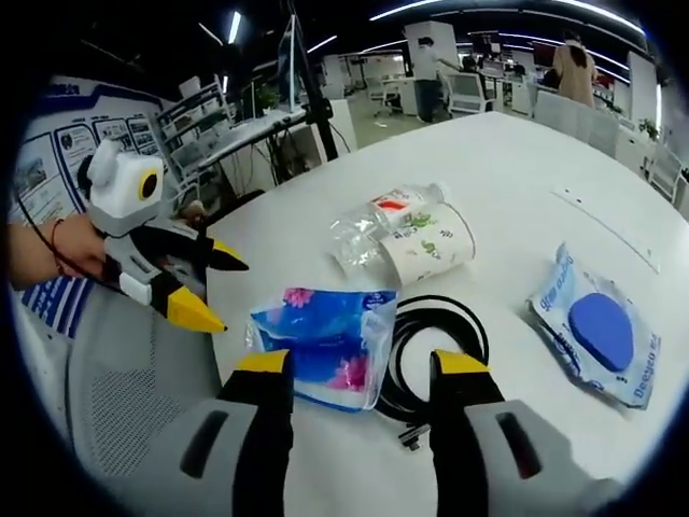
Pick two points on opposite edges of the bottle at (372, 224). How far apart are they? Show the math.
Actual size ≈ 14.1 cm
Edge pixels: (334, 255), (422, 186)
Apparent size = sqrt((422 - 334)^2 + (255 - 186)^2) = 112 px
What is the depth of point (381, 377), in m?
0.138
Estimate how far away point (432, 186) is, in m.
0.288
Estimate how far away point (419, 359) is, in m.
0.176
